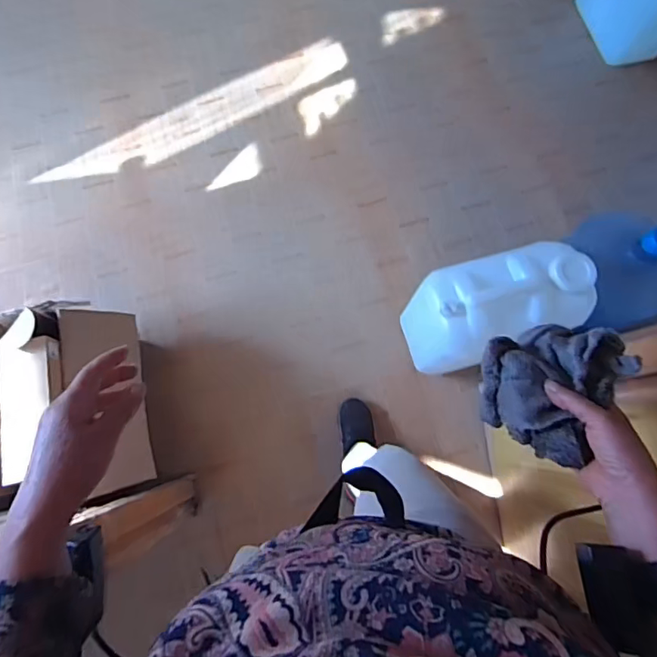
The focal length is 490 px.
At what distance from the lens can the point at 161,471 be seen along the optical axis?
4.243 ft

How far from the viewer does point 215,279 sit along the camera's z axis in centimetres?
142.6

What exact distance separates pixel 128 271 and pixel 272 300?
42.1 cm

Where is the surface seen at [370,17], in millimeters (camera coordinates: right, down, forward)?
(151, -1109, 1611)

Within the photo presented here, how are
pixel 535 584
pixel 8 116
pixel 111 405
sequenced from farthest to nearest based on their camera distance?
1. pixel 8 116
2. pixel 111 405
3. pixel 535 584

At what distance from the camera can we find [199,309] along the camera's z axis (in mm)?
1408

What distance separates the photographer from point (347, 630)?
26.8cm

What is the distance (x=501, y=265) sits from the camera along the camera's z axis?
995 millimetres

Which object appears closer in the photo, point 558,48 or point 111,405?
point 111,405

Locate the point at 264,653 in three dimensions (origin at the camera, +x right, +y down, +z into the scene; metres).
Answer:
(-0.031, 0.150, 0.259)

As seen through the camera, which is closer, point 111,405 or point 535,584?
point 535,584

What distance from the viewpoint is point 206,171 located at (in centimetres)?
147.8

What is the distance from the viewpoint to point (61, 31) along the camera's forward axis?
62.02 inches

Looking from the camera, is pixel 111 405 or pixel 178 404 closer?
pixel 111 405

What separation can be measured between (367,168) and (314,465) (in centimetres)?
89.3

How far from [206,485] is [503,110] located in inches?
55.14

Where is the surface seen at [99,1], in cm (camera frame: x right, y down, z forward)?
(-82.2, -117.4, 160.8)

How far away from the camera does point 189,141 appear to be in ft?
4.913

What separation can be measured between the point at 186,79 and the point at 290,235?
69.5cm

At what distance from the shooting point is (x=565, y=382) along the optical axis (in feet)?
1.667

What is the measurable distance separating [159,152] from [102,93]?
0.306 metres

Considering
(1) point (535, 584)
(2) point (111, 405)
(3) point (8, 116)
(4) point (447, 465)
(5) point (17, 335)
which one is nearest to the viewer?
(1) point (535, 584)

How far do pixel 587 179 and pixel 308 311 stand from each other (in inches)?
37.90
